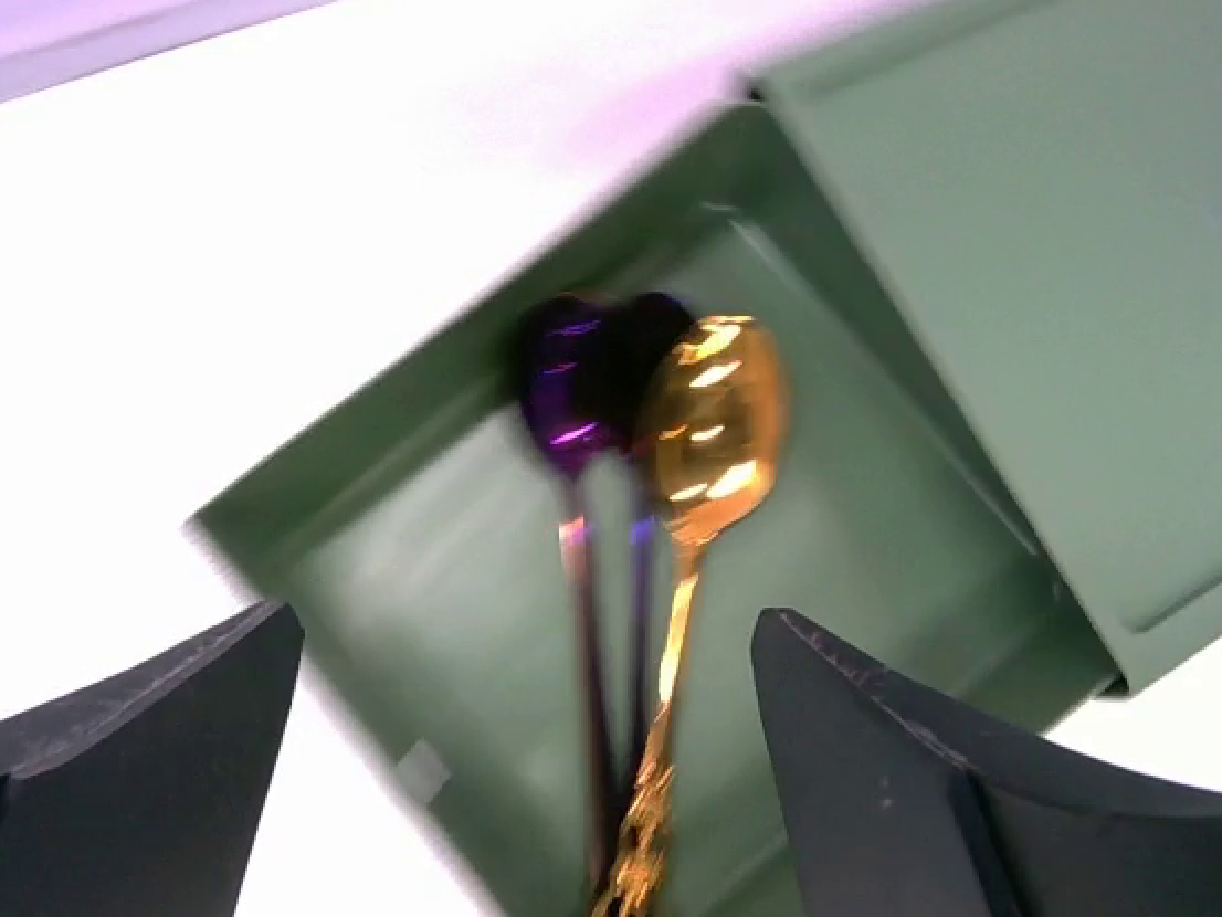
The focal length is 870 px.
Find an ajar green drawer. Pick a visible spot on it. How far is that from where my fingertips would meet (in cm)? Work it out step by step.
Where the fingertips would meet: at (525, 622), depth ≈ 14.9 cm
Ajar green drawer: at (991, 211), depth ≈ 23.6 cm
Forward = object depth − fingertip depth = 23.6 − 14.9 = 8.7 cm
Right of the fingertips ≈ 12.5 cm
Down from the fingertips ≈ -10.3 cm
Total distance = √(forward² + right² + down²) = √(8.7² + 12.5² + (-10.3)²) = 18.4 cm
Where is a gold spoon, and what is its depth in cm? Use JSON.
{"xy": [714, 405], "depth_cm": 27.9}
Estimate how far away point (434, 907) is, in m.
0.384
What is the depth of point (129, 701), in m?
0.098
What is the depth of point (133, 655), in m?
0.386
